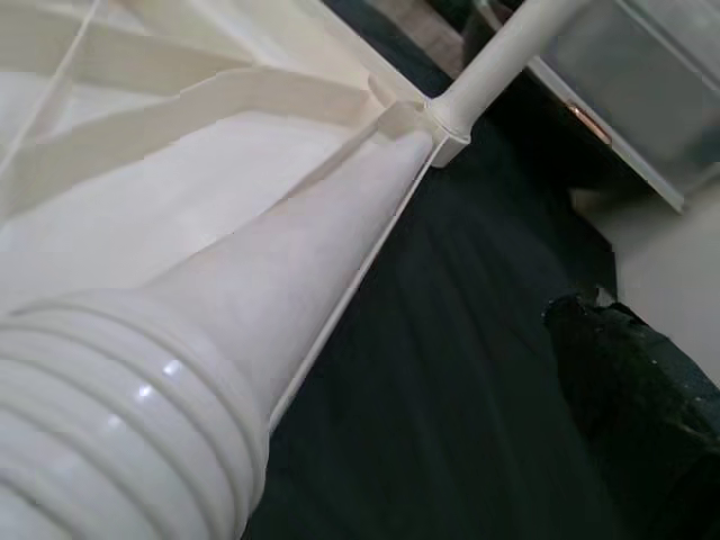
(1) From the camera, how far is the surface at (659, 363)? Reply in plain English.
Solution: About 7.2 cm.
(2) From the camera, how far is the surface at (361, 70)? Reply in plain English.
Solution: About 34.9 cm.
(3) From the camera, how far is the surface at (268, 414)? Reply in plain English.
Solution: About 9.3 cm.
(4) From the camera, how far is the surface at (498, 63)? Reply in plain English.
Solution: About 33.8 cm.
(5) From the camera, how far is the surface at (245, 109)? Reply in plain English.
Solution: About 26.1 cm.
(6) From the camera, how far is the surface at (468, 461)? Reply in plain English.
Solution: About 23.1 cm.
(7) What depth does the camera see the surface at (458, 404) at? Reply in plain English.
Solution: About 25.1 cm from the camera.
